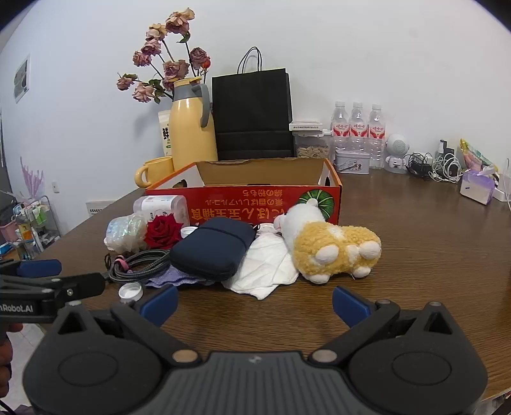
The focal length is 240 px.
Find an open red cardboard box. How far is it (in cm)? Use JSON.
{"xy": [243, 204], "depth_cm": 36.2}
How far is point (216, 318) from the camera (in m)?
0.218
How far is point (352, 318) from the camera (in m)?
0.107
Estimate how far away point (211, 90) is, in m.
0.742
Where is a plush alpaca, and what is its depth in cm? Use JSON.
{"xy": [329, 246], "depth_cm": 22.4}
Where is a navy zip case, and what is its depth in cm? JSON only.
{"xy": [212, 251], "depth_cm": 23.9}
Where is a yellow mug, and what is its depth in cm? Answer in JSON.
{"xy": [156, 170], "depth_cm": 65.1}
